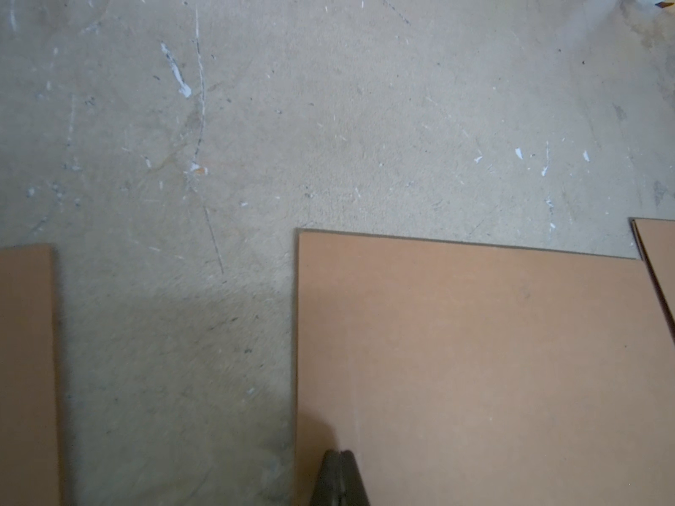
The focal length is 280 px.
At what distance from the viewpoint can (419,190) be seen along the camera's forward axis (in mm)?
138

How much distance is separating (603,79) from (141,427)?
0.360 meters

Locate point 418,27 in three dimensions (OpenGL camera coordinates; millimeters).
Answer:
(49, 128, -168)

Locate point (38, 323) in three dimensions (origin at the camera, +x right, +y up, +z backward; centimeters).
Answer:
(-8.4, -1.9, -8.1)

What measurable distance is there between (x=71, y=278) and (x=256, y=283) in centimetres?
5.4

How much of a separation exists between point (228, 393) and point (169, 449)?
2.0 centimetres

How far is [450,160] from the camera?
0.150 metres

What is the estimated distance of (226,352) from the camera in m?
0.096

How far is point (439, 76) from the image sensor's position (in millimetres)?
163

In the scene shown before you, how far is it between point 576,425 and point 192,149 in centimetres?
20.7

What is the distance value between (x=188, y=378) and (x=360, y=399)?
0.060 m

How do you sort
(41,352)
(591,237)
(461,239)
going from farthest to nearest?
(591,237)
(461,239)
(41,352)

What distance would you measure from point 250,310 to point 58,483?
0.205 feet

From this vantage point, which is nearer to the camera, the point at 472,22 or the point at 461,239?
the point at 461,239

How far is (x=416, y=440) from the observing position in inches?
4.32

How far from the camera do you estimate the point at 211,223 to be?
10.4 centimetres

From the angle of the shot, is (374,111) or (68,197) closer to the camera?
(68,197)

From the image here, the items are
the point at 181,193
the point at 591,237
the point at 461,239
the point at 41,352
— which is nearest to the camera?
the point at 41,352

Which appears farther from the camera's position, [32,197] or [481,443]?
[481,443]

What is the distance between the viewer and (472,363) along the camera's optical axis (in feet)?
0.412

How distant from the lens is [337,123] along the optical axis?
132mm

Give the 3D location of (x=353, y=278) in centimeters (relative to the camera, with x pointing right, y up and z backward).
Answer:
(0.7, -1.0, -11.9)

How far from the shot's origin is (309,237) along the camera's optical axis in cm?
11.6
